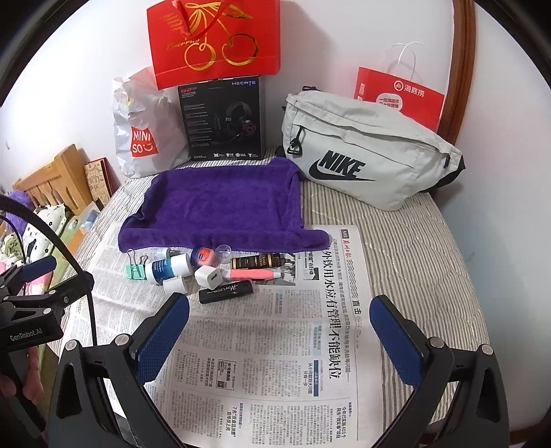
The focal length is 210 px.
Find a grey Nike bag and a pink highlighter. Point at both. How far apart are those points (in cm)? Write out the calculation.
Grey Nike bag: at (364, 150), depth: about 37.2 cm
Pink highlighter: at (228, 274), depth: about 31.0 cm
Gap across the image: about 33.3 cm
Depth gap = 37.2 - 31.0 = 6.2 cm
Distance = sqrt(gap across the image^2 + depth gap^2) = sqrt(33.3^2 + 6.2^2) = 33.9 cm
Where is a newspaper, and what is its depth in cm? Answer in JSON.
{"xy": [282, 364], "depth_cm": 22.9}
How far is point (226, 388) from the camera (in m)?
0.203
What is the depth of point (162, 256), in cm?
32.3
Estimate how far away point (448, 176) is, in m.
0.405
